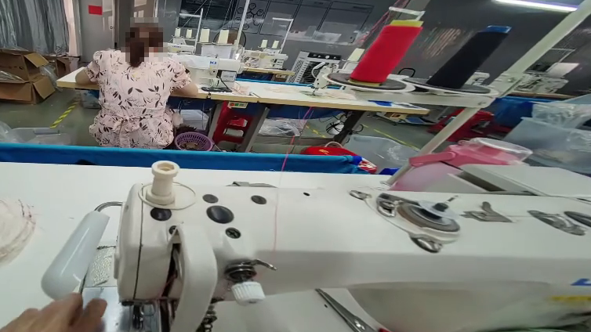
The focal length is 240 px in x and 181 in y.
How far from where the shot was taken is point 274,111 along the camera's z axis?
2.155m

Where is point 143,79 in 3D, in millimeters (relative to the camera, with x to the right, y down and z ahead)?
(-503, -425, 750)

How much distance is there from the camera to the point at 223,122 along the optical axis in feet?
6.856

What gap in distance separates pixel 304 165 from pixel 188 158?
348mm

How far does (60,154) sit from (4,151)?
0.136 m

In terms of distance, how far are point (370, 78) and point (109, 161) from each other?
1.838 ft

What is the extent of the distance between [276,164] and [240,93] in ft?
2.833

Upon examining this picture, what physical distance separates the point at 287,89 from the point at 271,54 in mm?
1542

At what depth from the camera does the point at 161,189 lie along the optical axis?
0.441 ft

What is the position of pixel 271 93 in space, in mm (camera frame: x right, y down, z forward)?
(-113, -581, 1560)

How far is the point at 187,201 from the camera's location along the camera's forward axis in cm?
15.2

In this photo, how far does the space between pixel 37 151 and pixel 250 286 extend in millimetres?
615

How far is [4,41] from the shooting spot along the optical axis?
1520 mm

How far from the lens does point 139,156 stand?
540mm

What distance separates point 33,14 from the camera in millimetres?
1893

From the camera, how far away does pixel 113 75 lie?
0.708 metres

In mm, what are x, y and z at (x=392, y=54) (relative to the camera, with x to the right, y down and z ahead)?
(127, -213, 436)

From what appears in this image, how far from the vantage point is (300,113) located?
7.574 feet
